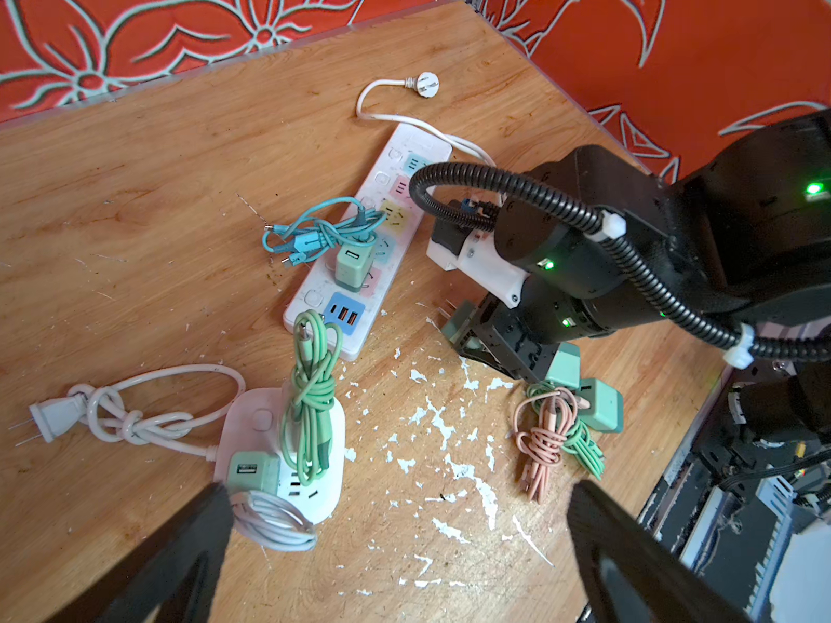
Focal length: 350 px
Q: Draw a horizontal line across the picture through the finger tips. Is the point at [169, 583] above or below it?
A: In the picture, the point at [169, 583] is below the finger tips.
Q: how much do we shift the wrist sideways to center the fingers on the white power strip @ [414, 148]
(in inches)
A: I'd say 1.0 in right.
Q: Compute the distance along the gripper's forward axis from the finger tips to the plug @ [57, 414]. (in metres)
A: Around 0.146 m forward.
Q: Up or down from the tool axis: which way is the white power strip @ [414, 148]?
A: Move up.
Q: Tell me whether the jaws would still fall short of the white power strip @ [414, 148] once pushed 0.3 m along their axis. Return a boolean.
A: true
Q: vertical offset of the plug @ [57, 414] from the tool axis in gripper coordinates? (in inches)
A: Move the gripper 4.2 in down.
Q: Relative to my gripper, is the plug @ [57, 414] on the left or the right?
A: Pretty sure it's left.
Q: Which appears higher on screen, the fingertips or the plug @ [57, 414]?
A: In the shot, the plug @ [57, 414] appears higher than the fingertips.
